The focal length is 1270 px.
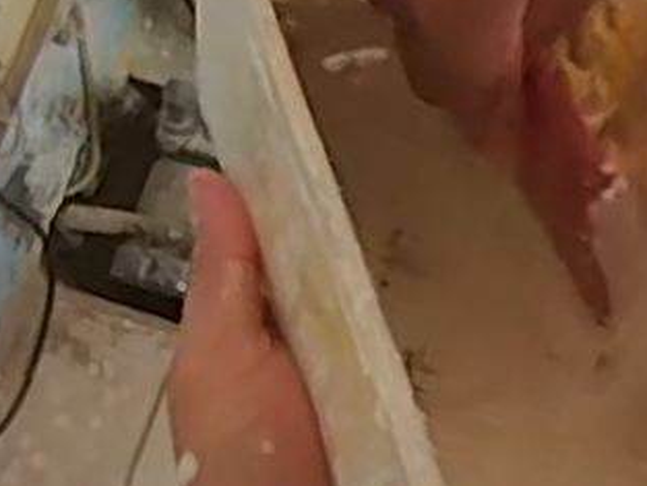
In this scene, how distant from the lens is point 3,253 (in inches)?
59.19

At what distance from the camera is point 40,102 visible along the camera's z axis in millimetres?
1405

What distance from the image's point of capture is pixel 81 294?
4.966ft

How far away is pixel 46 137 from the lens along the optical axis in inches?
56.38

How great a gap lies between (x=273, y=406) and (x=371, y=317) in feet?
0.367

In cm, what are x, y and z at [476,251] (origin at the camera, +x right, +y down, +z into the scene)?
(4.3, 0.2, 35.6)

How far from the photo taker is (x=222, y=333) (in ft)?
1.133

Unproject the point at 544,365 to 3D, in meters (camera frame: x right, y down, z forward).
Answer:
(0.060, 0.033, 0.343)

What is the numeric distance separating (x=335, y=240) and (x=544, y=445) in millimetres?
136

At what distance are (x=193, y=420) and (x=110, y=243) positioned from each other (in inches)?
48.01

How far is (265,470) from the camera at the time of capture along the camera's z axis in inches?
12.92

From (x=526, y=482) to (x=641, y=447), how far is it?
3.2 cm

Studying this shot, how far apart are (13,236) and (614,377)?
1246mm

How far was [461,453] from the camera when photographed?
34.6 centimetres

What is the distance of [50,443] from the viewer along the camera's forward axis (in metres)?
1.485

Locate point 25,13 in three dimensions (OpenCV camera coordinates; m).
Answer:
(-0.271, -0.210, 1.168)

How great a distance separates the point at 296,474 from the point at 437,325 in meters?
0.061

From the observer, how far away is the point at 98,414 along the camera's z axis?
149.6 centimetres
